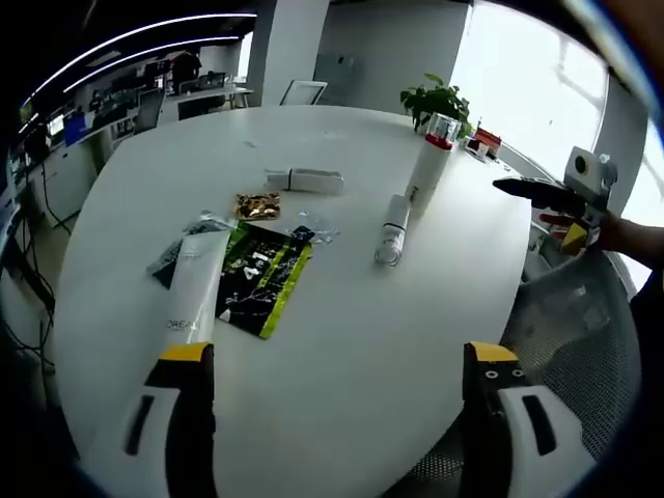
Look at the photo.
> Relative to point (265, 199), how far back does point (386, 77) sit?
Options: 1886 mm | 459 mm | 3826 mm | 930 mm
1886 mm
> Find the distance between point (265, 199) and point (457, 327).
Options: 138 mm | 299 mm
299 mm
> Quick one: depth of point (227, 153)?
Options: 216 mm | 411 mm
411 mm
> If you measured straight from point (501, 212) to point (297, 76) with a ruler, what would you get?
Options: 2945 mm | 5275 mm | 9448 mm | 1644 mm
2945 mm
> Compute the depth difference, point (297, 76) minus point (498, 299).
Options: 1959 mm | 3594 mm
1959 mm
> Under 500 mm from the camera, point (457, 327)?
Options: No | Yes
Yes
> Estimate how far from the lens point (501, 212) is.
Options: 466 mm | 654 mm
466 mm
